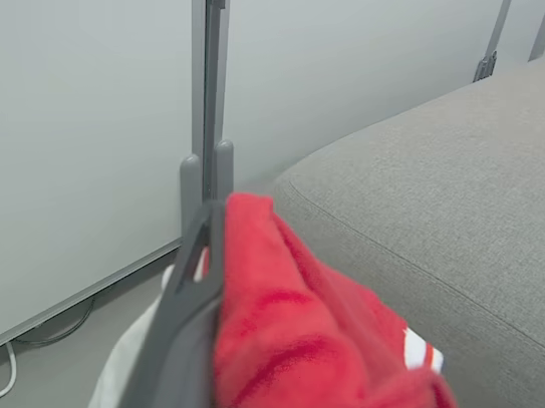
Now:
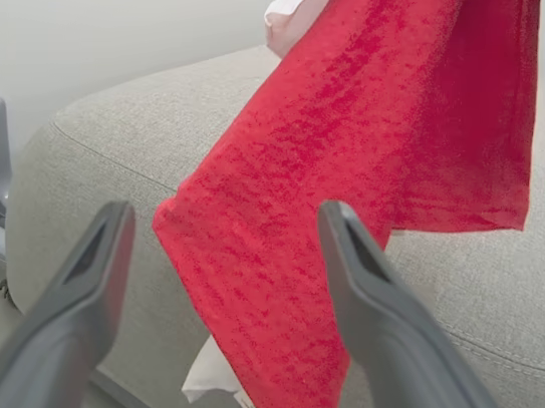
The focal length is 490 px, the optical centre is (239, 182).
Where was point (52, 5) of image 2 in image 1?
[275, 60]
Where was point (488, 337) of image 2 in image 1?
out of view
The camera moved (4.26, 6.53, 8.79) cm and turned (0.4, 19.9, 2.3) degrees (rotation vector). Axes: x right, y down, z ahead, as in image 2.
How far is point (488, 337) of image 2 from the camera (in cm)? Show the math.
Match in image 1: out of view, so can't triangulate
Estimated depth ~ 32.1 cm
